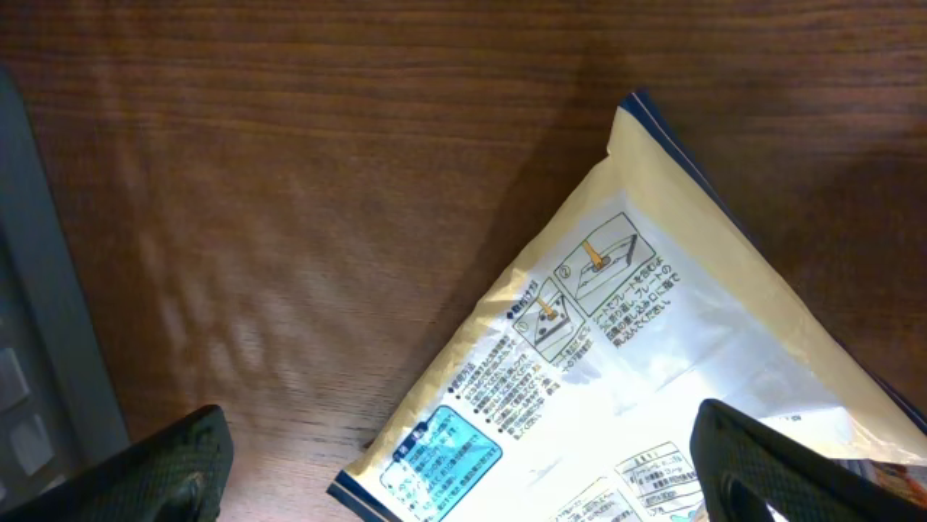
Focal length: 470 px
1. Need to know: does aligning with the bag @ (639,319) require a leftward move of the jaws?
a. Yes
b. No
b.
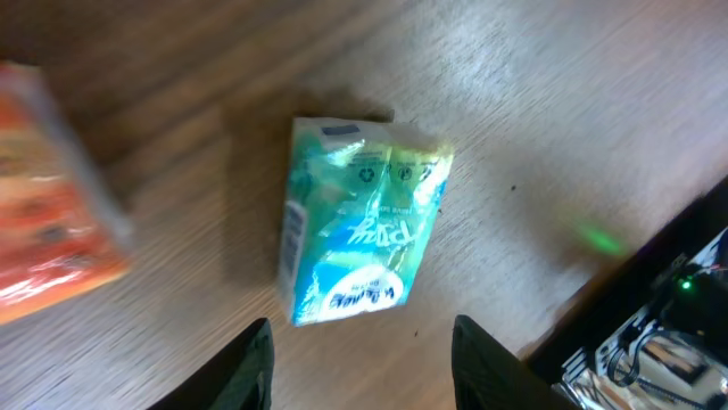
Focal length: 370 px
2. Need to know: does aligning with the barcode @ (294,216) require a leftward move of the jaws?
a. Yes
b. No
a.
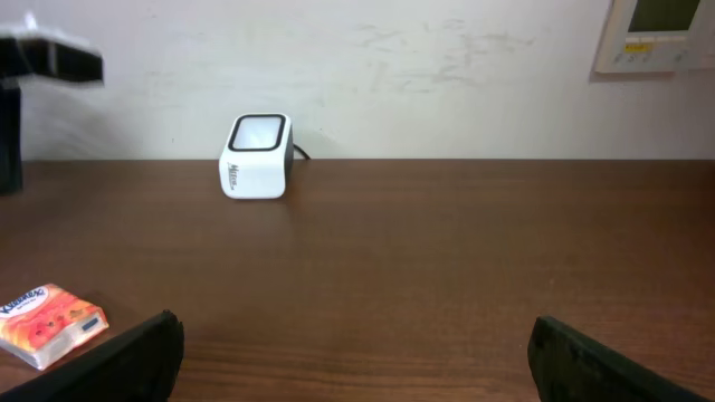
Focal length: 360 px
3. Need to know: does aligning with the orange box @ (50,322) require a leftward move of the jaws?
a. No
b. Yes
b.
